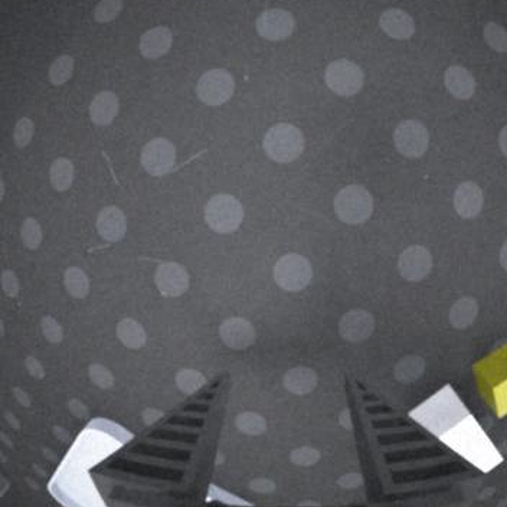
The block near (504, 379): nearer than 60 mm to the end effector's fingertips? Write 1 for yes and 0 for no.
0

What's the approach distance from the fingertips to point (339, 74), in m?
0.026

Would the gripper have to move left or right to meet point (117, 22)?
left

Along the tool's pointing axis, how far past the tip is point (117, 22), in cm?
2.7

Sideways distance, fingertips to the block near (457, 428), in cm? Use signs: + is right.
8.7

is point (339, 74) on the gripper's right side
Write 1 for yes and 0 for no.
1

